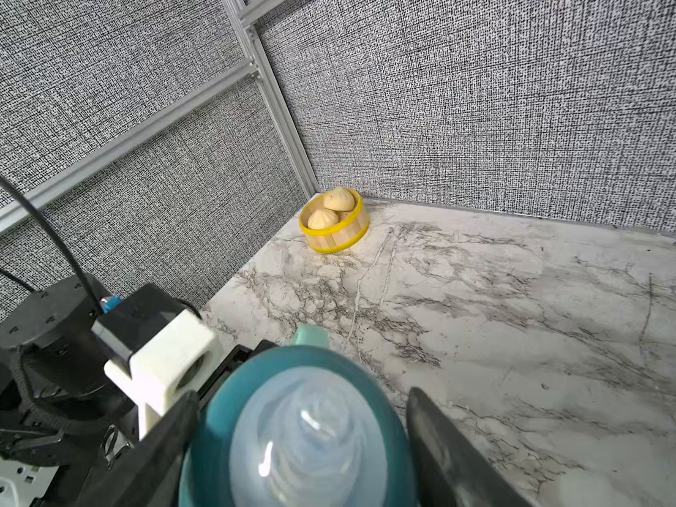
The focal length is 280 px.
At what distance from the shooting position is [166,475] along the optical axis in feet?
0.23

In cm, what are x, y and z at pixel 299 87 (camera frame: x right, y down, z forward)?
(-11.1, -42.7, 76.4)

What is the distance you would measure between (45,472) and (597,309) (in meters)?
0.73

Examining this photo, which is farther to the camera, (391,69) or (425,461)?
(391,69)

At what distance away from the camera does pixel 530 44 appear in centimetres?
42.7

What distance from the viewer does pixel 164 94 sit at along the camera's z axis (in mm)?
609

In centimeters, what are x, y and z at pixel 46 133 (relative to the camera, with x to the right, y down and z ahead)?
(-56.0, -21.4, 47.1)

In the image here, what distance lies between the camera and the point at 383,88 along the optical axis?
23.98 inches

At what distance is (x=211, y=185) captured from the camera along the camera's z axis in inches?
28.94

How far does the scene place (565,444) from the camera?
1.112ft

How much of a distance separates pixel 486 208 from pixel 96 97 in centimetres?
83.0

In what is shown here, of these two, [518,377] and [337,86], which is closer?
[518,377]

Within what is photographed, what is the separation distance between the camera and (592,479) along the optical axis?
1.037 feet

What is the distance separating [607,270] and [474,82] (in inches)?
13.03

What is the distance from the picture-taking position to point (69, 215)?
52.2cm

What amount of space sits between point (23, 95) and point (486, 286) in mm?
873

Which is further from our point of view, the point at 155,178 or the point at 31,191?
the point at 155,178

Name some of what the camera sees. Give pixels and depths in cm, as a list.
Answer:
- teal nipple collar [211,439]: 7.4 cm
